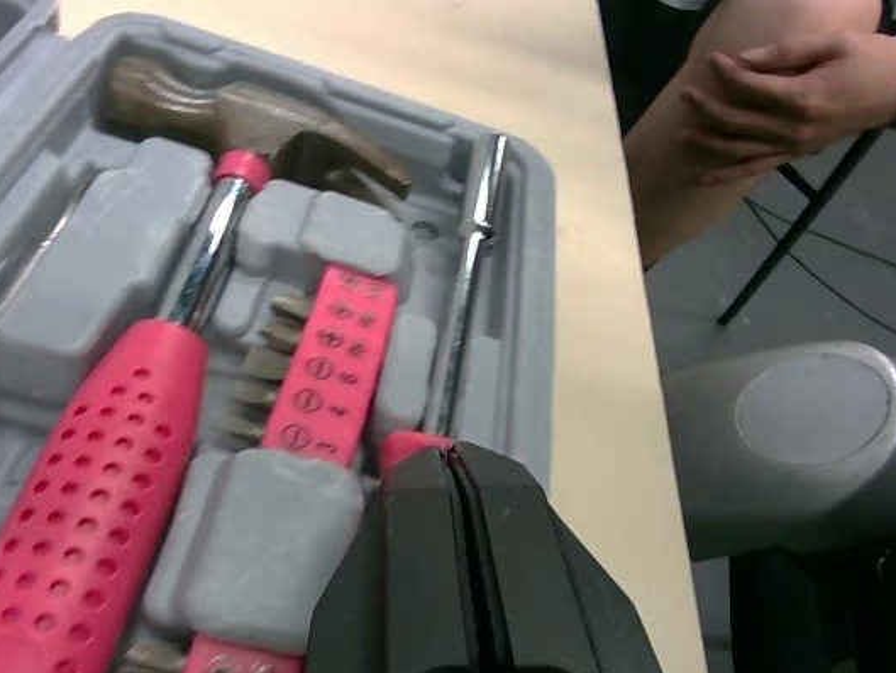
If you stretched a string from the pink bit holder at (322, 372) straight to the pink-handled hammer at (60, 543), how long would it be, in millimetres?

51 mm

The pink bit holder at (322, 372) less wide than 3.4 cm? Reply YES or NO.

YES

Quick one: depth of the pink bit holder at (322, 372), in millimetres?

121 mm

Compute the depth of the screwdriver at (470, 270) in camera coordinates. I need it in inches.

5.8 in

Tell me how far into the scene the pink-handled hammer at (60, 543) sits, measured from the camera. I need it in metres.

0.093 m

